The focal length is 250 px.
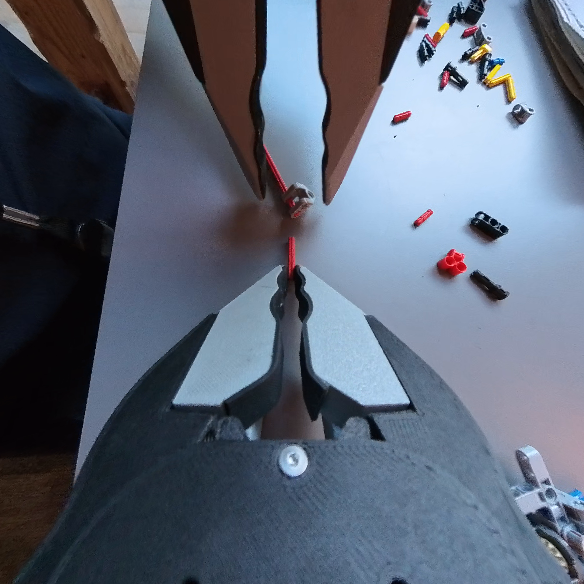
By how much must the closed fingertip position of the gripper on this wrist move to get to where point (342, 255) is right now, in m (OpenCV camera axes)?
(0.034, -0.010, 0.010)

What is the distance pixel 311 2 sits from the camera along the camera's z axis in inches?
8.67

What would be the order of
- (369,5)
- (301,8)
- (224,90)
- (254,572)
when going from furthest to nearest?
(301,8), (224,90), (369,5), (254,572)

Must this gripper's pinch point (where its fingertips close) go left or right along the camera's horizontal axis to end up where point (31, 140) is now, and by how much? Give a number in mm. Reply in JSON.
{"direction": "left", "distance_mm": 154}

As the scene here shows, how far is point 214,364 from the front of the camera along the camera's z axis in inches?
2.96

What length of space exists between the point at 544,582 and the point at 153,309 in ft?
0.54

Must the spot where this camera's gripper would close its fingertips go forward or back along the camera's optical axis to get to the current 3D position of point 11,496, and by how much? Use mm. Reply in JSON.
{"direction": "forward", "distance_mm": 503}

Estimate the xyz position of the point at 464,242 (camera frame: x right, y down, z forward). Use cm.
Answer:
(12.2, -3.5, 17.3)

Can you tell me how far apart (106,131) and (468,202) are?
0.953ft

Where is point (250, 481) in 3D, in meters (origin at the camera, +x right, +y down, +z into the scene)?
(-0.008, 0.036, 0.047)

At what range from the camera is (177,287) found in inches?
5.79

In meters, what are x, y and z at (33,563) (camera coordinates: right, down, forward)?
(-0.043, 0.045, 0.041)

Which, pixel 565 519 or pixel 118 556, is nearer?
pixel 118 556

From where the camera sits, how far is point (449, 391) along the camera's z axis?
68mm

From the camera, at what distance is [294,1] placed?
21.8cm

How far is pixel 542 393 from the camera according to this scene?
0.494ft

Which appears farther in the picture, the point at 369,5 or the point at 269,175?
the point at 269,175

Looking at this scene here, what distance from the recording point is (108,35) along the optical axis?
0.70 metres

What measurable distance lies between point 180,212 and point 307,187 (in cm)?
8.8

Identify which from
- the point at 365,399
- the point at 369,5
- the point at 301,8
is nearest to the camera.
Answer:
the point at 365,399

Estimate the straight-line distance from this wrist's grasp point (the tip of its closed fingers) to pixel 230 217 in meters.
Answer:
0.05

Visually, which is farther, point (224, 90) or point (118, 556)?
point (224, 90)

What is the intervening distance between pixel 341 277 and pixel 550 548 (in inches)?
6.43

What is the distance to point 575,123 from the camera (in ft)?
0.70

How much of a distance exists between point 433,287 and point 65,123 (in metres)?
0.27

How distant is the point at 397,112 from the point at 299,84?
8.2cm

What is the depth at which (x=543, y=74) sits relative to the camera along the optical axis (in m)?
0.23
